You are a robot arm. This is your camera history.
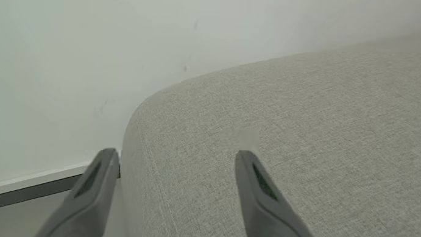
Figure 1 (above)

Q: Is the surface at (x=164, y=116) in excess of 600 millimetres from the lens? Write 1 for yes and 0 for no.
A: 0
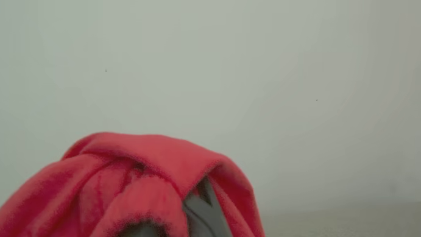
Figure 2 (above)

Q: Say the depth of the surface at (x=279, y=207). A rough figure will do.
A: about 854 millimetres
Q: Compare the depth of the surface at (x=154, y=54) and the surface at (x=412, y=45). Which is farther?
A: the surface at (x=412, y=45)
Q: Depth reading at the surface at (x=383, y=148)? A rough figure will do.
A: about 918 millimetres
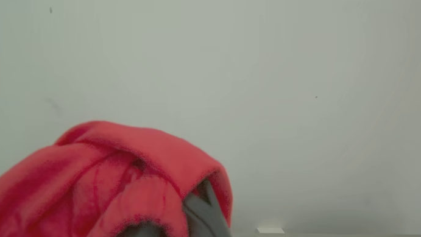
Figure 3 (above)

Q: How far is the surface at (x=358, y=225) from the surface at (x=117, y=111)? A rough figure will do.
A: about 722 millimetres
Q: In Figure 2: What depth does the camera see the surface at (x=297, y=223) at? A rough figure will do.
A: about 506 millimetres
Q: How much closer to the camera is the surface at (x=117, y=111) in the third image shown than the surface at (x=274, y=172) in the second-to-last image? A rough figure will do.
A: 290 millimetres
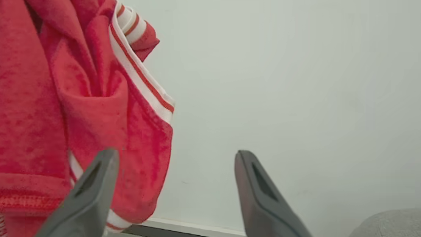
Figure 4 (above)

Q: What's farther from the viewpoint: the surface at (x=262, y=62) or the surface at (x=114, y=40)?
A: the surface at (x=262, y=62)
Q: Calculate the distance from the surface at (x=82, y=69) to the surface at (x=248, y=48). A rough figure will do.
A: about 498 millimetres
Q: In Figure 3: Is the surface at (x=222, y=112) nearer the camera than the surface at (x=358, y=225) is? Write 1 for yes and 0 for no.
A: 1
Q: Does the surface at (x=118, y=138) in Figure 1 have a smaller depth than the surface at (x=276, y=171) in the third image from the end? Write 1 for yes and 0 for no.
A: 1
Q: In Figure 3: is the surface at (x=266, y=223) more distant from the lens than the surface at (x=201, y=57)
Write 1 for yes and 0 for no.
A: 1
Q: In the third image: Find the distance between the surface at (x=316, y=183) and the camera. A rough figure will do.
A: about 732 millimetres
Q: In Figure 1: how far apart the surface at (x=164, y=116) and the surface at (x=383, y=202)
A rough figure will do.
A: about 224 millimetres
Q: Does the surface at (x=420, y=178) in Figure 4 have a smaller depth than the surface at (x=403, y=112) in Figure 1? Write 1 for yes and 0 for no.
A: 0
